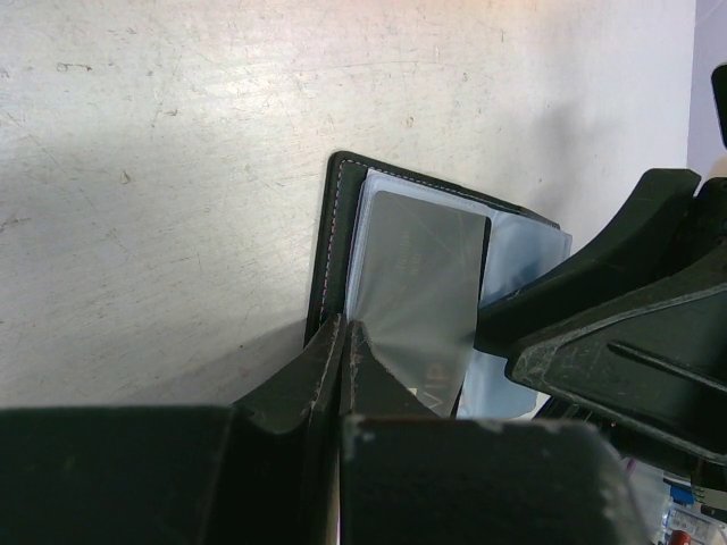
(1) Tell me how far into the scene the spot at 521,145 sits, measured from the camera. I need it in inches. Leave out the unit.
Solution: 9.2
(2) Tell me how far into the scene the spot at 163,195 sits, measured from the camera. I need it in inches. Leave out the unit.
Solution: 4.3
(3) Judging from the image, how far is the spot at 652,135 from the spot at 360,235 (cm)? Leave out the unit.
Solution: 38.5
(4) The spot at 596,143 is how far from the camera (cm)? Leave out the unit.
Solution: 30.9
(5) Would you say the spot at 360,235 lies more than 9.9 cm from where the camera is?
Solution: yes
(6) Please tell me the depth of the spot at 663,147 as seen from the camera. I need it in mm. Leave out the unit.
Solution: 438
